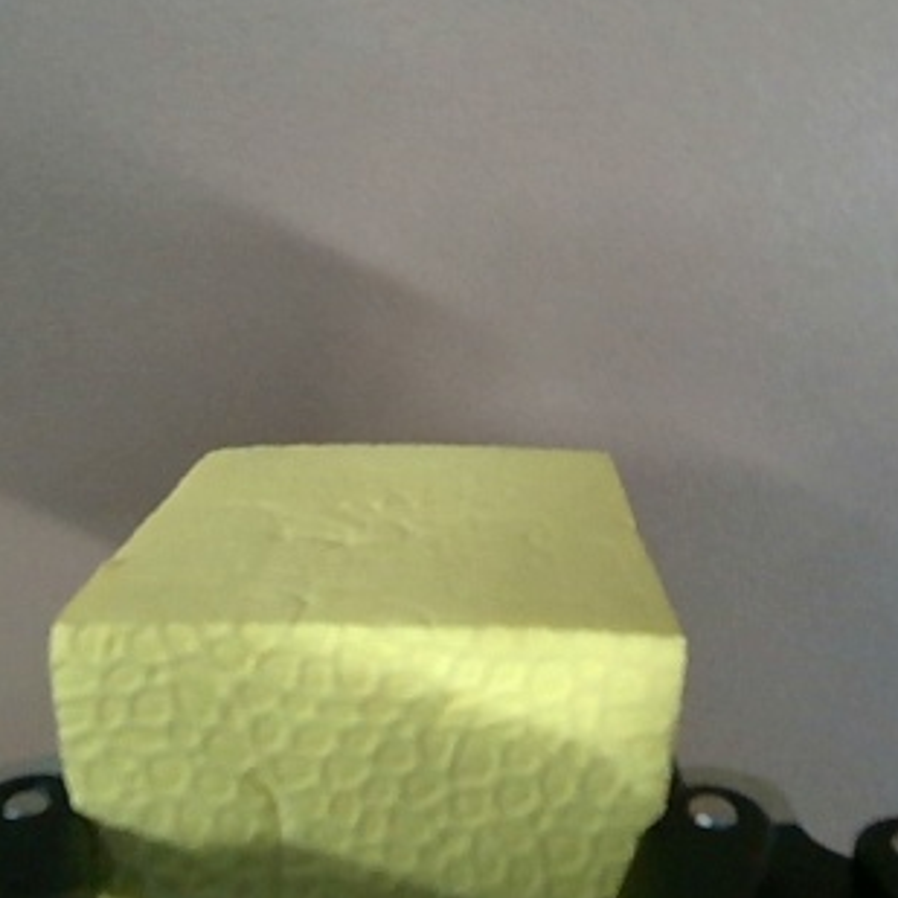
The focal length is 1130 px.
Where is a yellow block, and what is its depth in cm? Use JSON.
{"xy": [364, 687], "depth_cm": 10.6}
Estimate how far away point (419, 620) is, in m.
0.107
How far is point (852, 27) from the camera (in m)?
0.206
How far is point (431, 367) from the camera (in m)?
0.226
